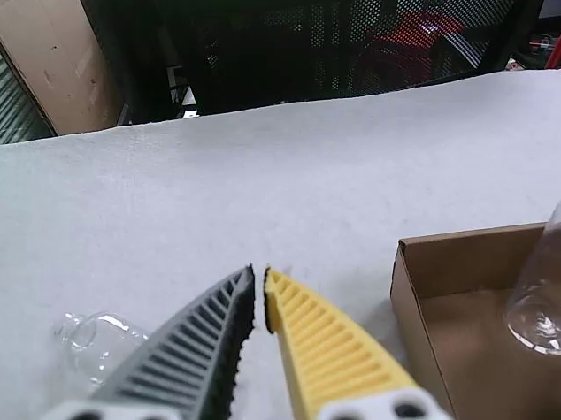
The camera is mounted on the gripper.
Please estimate how far point (202, 160) lies from point (520, 101).
(A) 0.10 m
(B) 0.33 m
(C) 0.18 m
(D) 0.05 m
Answer: (B) 0.33 m
Point (391, 141) — depth?
(A) 0.64 m
(B) 0.38 m
Answer: (B) 0.38 m
From the camera, how far is point (79, 384)?
(A) 0.23 m
(B) 0.44 m
Answer: (A) 0.23 m
Is point (202, 160) nearer to the point the photo was taken from than point (118, 307)?
(A) Yes
(B) No
Answer: (B) No
Length of the straight line joining point (391, 141) and point (79, 384)?
(A) 0.32 m
(B) 1.18 m
(C) 0.61 m
Answer: (A) 0.32 m
In this picture, how far from the camera is point (411, 21)?
(A) 0.54 m
(B) 1.09 m
Answer: (A) 0.54 m
Point (228, 209) is how far from the camera?
(A) 0.20 m
(B) 0.33 m
(C) 0.55 m
(D) 0.92 m
Answer: (B) 0.33 m
